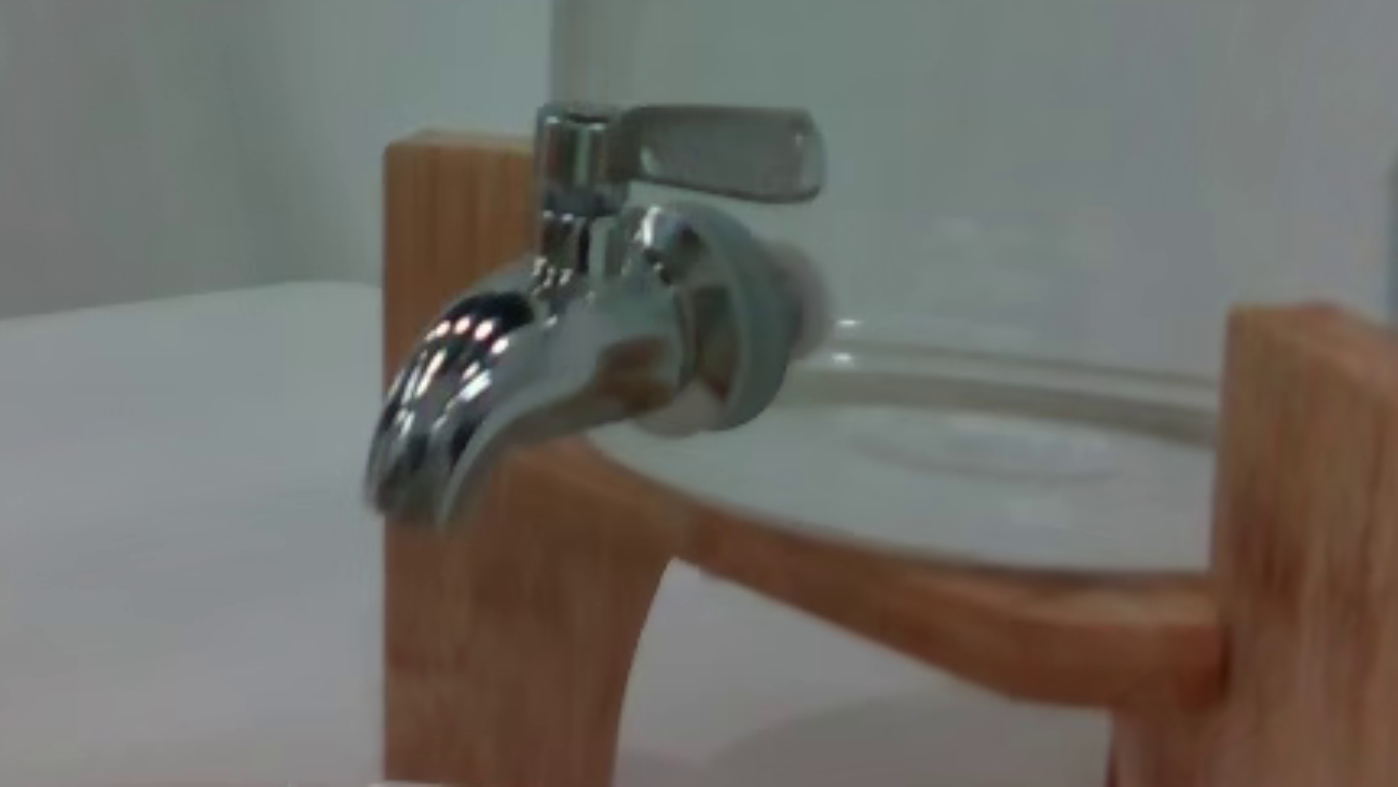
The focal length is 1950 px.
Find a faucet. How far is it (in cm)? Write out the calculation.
Location: (661, 319)
Edges: (441, 314), (826, 314)
Span in the image = 826 - 441 = 385 px
True span ~ 5.5 cm
Distance = focal length * true span / span in the image = 1950 * 5.5 / 385 = 27.9 cm
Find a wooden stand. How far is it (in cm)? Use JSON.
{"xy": [1279, 684], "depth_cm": 24.6}
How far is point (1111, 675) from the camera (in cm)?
25.6
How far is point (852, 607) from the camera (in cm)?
27.9
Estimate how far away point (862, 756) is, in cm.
43.7
